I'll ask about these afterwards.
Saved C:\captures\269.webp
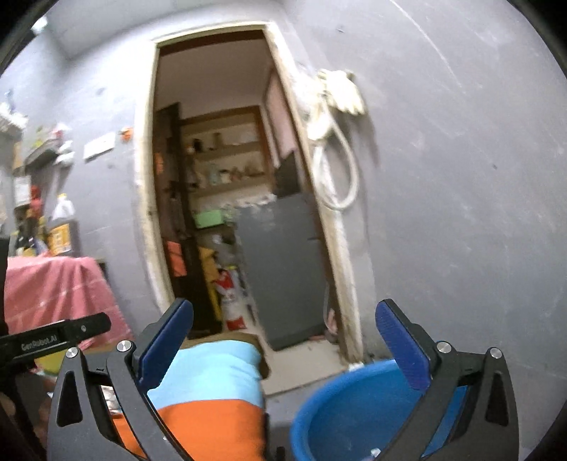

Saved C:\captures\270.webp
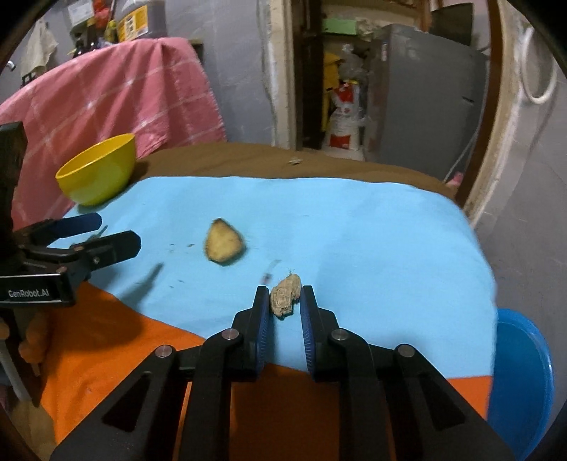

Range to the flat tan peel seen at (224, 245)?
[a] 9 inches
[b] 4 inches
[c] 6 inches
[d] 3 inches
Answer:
c
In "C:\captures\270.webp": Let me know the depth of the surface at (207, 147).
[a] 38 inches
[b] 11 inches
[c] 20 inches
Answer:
b
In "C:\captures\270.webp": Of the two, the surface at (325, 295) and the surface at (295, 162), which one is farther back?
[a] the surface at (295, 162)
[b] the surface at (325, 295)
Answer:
a
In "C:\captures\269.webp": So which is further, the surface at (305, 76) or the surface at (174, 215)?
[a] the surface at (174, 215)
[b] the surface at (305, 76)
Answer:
a
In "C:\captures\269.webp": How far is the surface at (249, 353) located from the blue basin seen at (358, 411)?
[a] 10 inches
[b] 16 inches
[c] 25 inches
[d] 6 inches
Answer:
a
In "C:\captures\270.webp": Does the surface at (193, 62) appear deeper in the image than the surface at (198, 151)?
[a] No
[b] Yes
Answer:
b
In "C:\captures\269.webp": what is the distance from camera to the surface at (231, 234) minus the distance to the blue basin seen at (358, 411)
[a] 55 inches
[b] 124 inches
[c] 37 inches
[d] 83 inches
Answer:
a
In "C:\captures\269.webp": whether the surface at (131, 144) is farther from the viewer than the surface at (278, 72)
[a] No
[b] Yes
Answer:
a
